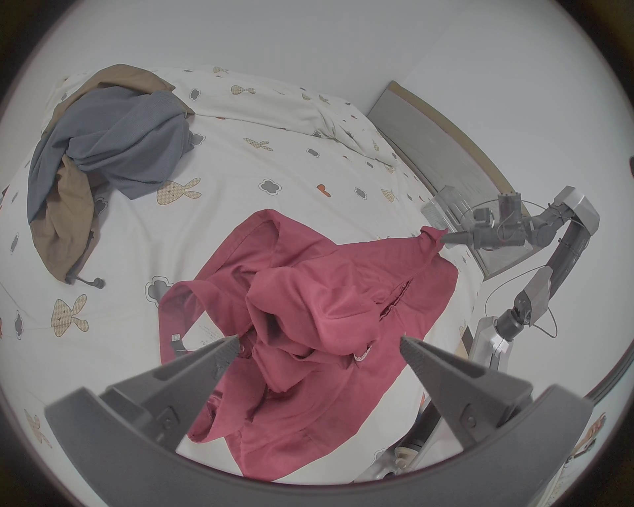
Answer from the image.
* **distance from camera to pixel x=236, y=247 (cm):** 22
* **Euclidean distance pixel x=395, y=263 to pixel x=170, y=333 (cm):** 38
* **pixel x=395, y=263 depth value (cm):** 34
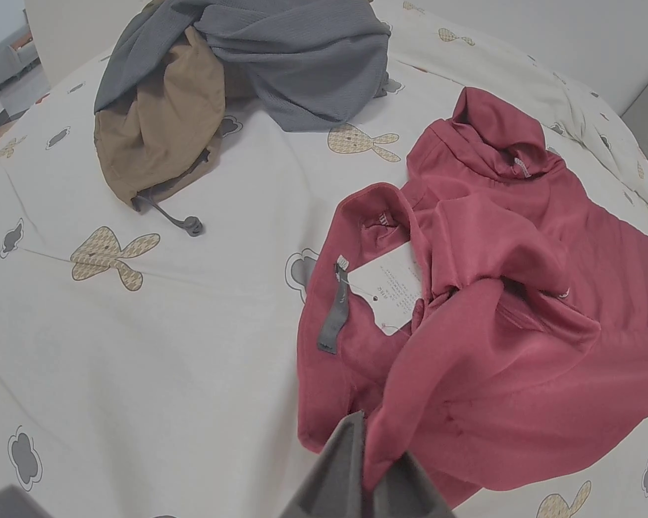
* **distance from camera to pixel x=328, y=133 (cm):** 27
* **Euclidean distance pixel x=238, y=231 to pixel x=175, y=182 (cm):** 8
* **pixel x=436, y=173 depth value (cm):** 24
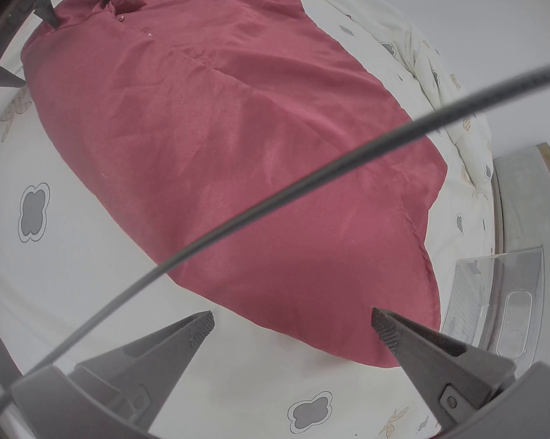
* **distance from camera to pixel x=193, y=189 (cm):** 10
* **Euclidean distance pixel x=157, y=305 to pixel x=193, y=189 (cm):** 7
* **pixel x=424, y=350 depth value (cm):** 4
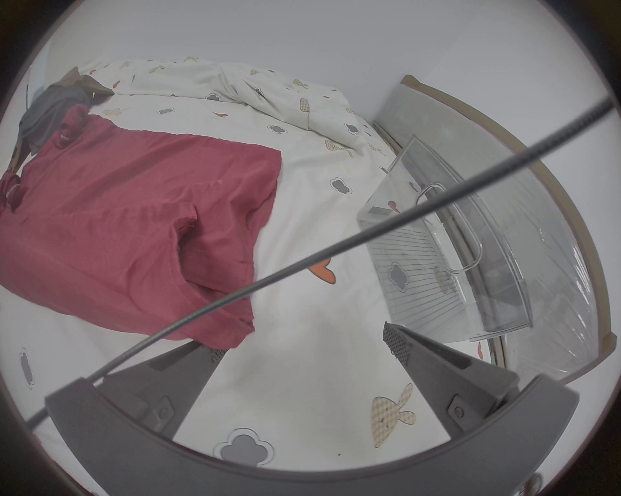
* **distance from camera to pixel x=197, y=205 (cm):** 16
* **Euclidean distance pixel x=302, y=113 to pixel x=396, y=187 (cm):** 33
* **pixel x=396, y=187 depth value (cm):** 19
